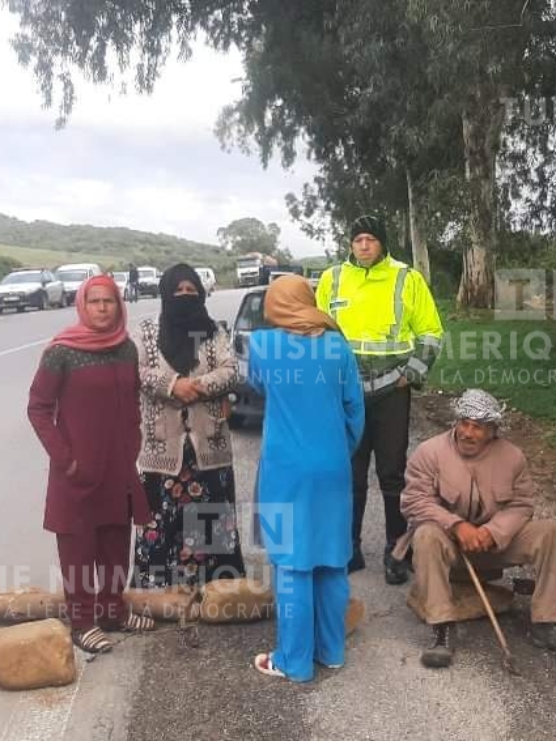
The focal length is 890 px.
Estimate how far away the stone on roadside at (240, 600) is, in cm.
438.3
